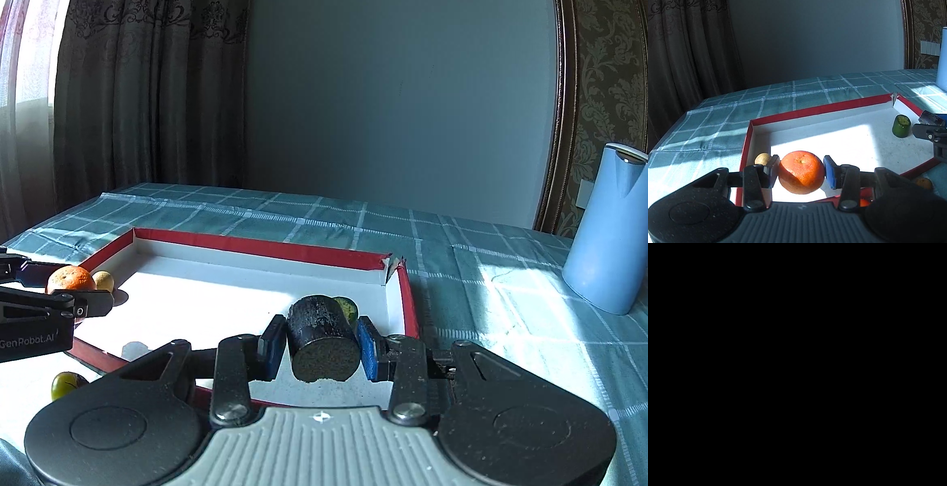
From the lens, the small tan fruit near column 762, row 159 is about 20.1 centimeters away.
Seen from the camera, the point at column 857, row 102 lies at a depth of 31.2 centimeters.
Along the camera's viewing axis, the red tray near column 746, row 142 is 24.3 centimeters out.
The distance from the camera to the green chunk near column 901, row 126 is 23.0 centimeters.
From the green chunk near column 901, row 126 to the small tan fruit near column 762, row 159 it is 22.6 centimeters.
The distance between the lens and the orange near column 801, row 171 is 12.4 centimeters.
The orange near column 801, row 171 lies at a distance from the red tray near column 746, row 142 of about 14.6 centimeters.
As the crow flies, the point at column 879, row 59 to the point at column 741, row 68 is 105.1 centimeters.
